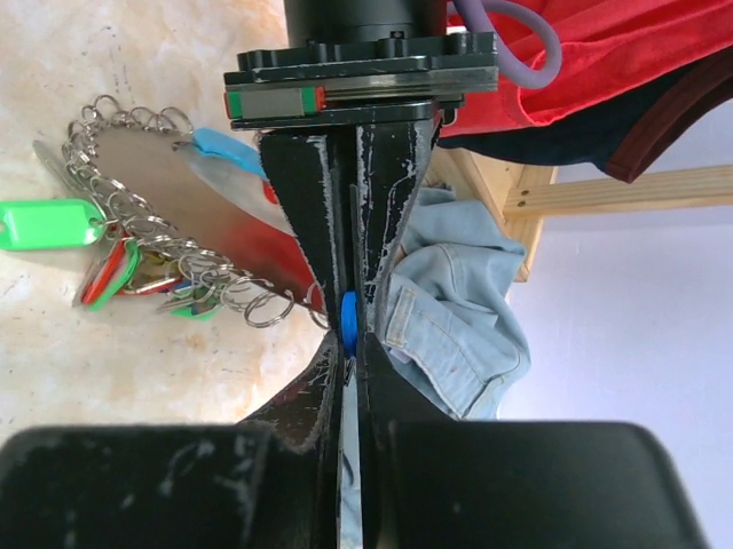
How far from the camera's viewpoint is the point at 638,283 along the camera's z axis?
57.7cm

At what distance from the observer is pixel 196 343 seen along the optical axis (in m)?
0.279

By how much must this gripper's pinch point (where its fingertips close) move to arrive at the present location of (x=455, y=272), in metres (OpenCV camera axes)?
(0.086, -0.025, 0.267)

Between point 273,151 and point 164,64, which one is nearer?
point 273,151

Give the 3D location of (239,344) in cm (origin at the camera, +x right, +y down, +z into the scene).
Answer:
(-8.6, 4.5, 30.4)

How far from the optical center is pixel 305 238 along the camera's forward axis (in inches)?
5.56

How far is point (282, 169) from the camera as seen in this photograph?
134 mm

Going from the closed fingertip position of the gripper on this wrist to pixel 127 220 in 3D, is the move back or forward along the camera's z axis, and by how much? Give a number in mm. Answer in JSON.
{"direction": "forward", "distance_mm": 77}

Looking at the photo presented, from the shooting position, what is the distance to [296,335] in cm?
34.3

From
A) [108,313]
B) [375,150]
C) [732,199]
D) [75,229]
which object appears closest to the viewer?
[375,150]

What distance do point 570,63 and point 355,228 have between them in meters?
0.196

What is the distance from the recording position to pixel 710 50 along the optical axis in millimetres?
223

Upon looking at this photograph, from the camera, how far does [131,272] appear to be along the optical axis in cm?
23.9

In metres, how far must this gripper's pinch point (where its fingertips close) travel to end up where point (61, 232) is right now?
0.161

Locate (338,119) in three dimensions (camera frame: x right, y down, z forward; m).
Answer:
(-0.008, -0.044, 0.124)

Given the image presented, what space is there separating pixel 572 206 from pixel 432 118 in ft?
1.676

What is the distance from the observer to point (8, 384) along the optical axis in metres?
0.206

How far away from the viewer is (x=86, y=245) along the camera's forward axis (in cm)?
22.5

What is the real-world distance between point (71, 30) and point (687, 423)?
2.198 feet

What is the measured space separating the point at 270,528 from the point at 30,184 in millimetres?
245

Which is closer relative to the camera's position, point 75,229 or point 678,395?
point 75,229

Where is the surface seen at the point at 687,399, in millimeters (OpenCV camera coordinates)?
(379, 143, 523)

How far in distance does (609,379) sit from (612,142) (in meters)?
0.398

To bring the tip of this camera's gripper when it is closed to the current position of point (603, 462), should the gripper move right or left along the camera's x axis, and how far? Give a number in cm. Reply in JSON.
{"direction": "right", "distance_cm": 2.1}

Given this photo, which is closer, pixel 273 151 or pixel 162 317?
pixel 273 151

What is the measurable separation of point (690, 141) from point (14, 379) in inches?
27.80

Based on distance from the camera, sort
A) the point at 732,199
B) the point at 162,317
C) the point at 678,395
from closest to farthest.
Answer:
the point at 162,317 < the point at 732,199 < the point at 678,395
